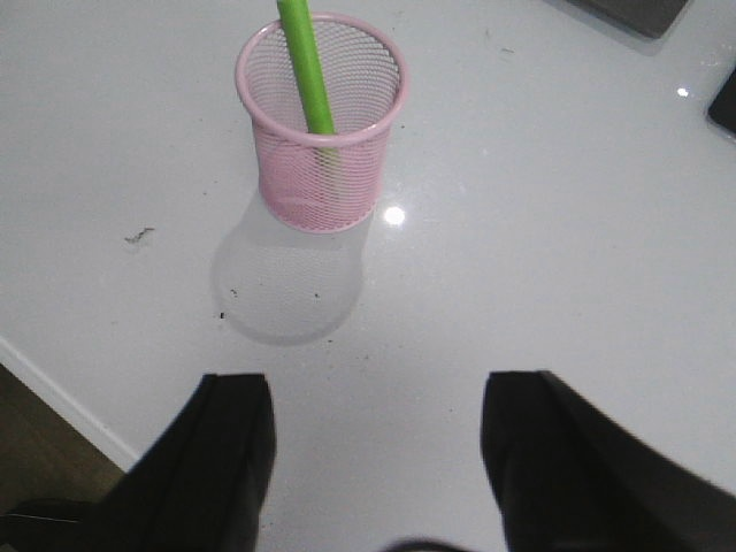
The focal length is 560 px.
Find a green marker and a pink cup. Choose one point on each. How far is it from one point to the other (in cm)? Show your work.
Green marker: at (294, 31), depth ≈ 29.4 cm
Pink cup: at (317, 181), depth ≈ 30.9 cm
Offset across the image ≈ 7.5 cm
Depth offset = 30.9 - 29.4 = 1.5 cm
Total distance = √(offset across the image² + depth offset²) = √(7.5² + 1.5²) = 7.6 cm
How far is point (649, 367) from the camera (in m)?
0.339
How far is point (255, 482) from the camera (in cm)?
9.7
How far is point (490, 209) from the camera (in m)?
0.381
